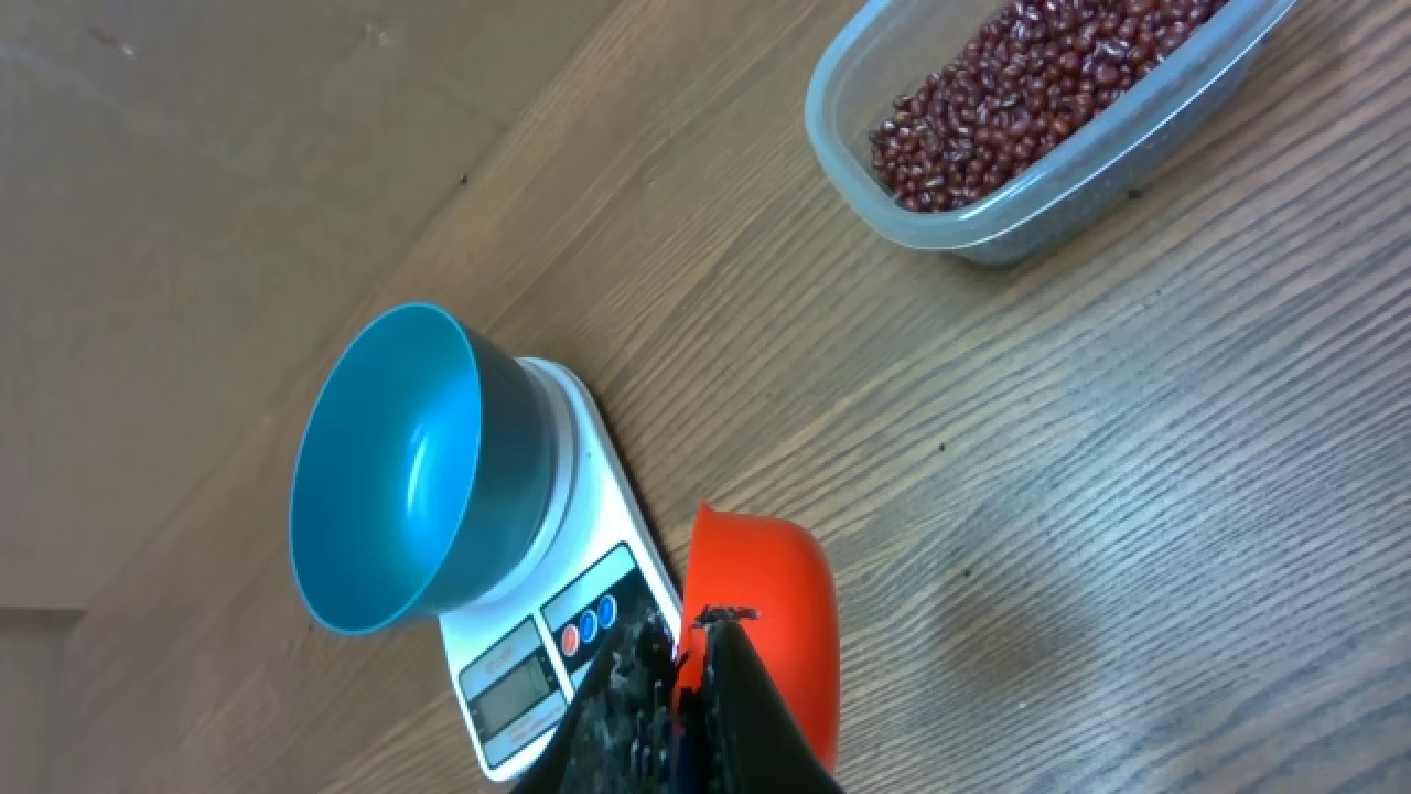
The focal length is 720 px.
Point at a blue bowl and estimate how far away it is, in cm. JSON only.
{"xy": [424, 473], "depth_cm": 43.4}
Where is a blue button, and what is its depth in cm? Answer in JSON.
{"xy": [609, 603], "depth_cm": 35.4}
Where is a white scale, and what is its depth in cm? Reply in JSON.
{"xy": [525, 631], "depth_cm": 37.9}
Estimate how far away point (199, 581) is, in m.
0.686
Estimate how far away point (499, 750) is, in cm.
37.6
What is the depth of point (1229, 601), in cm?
22.9
